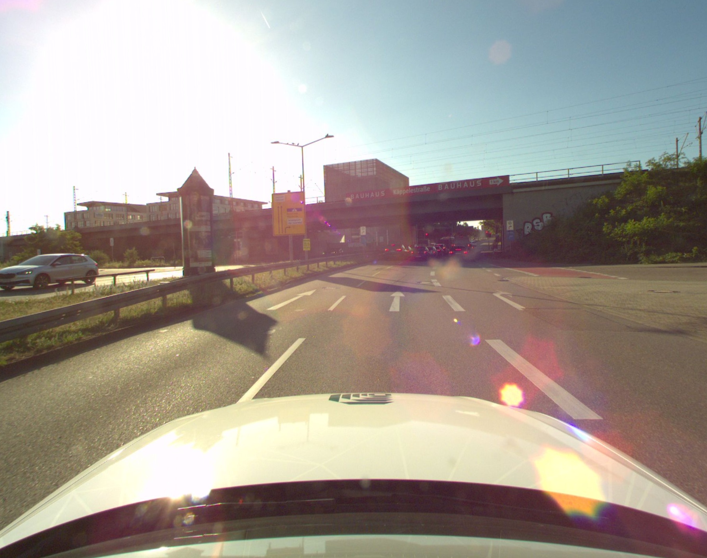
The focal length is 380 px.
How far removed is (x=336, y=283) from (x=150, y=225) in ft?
187

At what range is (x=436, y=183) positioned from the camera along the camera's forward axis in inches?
1533

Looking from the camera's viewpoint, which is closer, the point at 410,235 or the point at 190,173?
the point at 190,173

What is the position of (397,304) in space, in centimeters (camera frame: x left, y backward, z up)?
(-120, -1043, -67)

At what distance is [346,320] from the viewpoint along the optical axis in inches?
329

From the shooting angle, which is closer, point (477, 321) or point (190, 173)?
point (477, 321)

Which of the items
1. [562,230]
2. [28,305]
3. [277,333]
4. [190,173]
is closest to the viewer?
[277,333]

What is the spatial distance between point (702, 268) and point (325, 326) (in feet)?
64.1

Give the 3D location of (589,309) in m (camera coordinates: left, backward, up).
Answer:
(-5.53, -9.00, -0.69)

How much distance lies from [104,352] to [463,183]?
1439 inches

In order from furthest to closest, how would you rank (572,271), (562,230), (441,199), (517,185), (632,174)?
(441,199) > (517,185) > (632,174) > (562,230) > (572,271)

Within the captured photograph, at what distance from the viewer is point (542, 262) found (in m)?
27.4

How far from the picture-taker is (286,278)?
18034mm

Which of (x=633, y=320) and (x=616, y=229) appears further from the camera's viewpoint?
(x=616, y=229)

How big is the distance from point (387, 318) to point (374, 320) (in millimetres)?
311

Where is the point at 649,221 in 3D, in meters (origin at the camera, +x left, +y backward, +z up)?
(-18.49, -23.52, 3.58)

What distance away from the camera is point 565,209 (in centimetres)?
3374

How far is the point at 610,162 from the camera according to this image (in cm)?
3158

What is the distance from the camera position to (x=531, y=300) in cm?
1061

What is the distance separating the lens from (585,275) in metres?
17.5

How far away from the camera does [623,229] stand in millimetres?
25688

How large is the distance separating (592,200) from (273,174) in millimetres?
47185

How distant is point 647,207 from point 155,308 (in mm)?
30684
